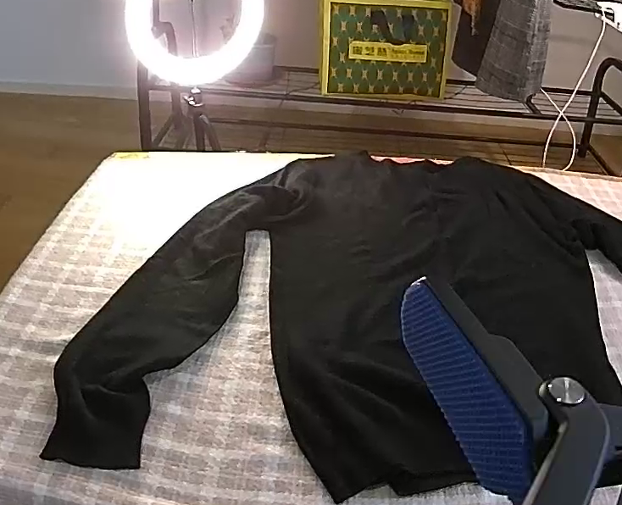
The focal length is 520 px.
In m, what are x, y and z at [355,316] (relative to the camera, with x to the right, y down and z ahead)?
(0.056, 0.079, 0.644)

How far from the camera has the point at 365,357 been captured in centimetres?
57.9

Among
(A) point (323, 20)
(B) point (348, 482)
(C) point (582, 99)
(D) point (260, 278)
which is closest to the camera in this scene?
(B) point (348, 482)

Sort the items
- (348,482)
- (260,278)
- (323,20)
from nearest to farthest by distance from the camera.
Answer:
(348,482), (260,278), (323,20)

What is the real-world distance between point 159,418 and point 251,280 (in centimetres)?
24.0

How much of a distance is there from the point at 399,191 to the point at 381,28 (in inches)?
24.80

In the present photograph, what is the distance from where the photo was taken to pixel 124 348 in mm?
524

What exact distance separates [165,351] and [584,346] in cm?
50.1

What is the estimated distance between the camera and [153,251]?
0.693 m

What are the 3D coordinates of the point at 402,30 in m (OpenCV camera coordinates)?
(0.262, -0.563, 1.273)

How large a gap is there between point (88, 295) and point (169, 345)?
142mm

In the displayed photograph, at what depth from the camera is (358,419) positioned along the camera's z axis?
1.678 ft

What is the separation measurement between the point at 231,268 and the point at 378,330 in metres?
0.202

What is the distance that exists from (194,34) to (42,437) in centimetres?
74.5

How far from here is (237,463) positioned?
0.478 meters

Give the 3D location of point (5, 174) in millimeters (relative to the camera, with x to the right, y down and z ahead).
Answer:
(-1034, -236, 1549)

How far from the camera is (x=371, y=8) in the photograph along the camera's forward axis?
124.2 centimetres

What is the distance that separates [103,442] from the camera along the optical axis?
439 millimetres

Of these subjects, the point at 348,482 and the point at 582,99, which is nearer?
the point at 348,482

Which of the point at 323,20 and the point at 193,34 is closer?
the point at 193,34

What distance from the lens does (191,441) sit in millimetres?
490

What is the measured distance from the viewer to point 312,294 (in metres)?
0.662

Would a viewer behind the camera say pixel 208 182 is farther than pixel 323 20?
No
